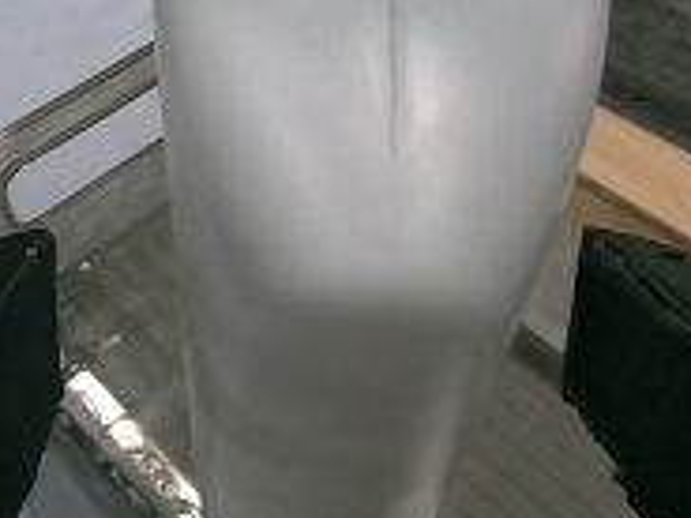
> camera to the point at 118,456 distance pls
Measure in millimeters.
179 millimetres
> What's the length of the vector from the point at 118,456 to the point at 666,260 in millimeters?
128 millimetres
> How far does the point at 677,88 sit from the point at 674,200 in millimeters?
1099 millimetres
